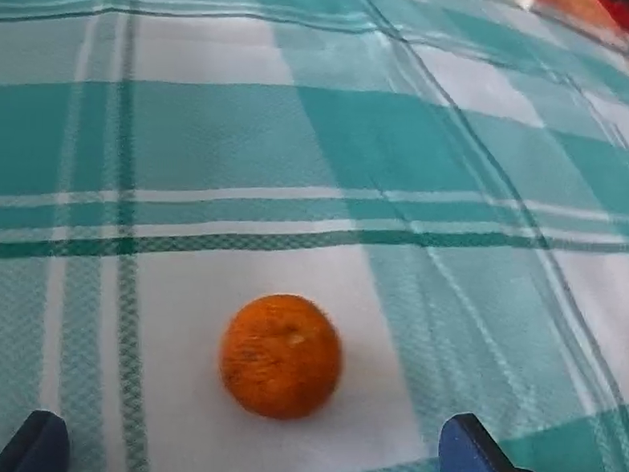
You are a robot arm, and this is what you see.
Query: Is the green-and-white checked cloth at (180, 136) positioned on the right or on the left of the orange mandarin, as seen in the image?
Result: left
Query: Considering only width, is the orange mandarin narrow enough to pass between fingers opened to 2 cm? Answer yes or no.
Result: No.
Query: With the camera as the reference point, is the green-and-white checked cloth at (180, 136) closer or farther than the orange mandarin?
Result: farther
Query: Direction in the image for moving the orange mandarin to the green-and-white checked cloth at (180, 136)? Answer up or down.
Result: up
